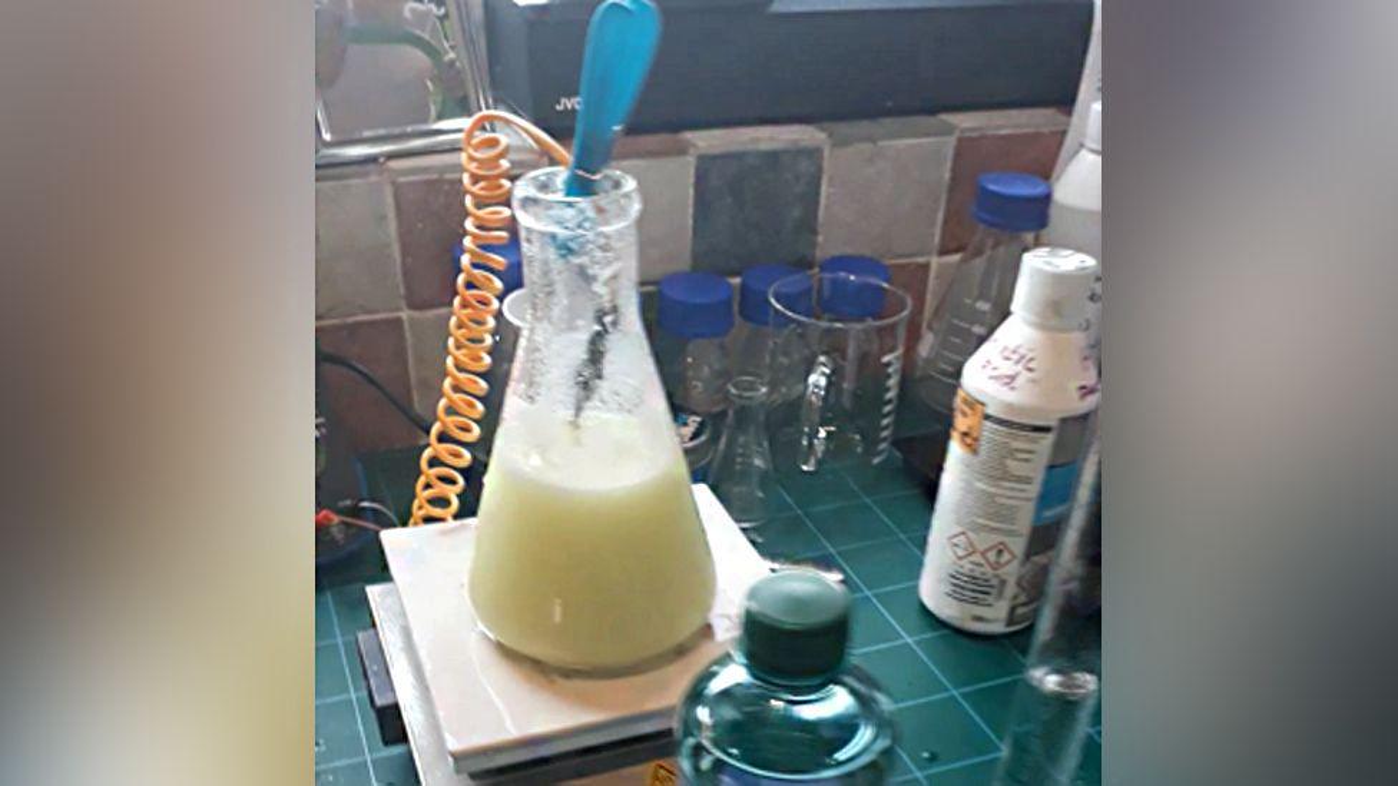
Q1. Would a ruler show the plastic bottle at (1013, 451) as wider than 40 millimeters?
A1. Yes

Q2. What is the length of the plastic bottle at (1013, 451) at its widest or tallest, whichever is longer? No need to be exact. Tell me briefly.
A2. Around 200 millimeters, longest side.

Q3. Width of the orange coiled cable at (471, 314) please. No need to be exact. Tell me briefly.
A3. My estimate is 23 millimeters.

Q4. What distance is the orange coiled cable at (471, 314) from the camera at? No need to be exact. Tell me briefly.
A4. It's about 950 millimeters away.

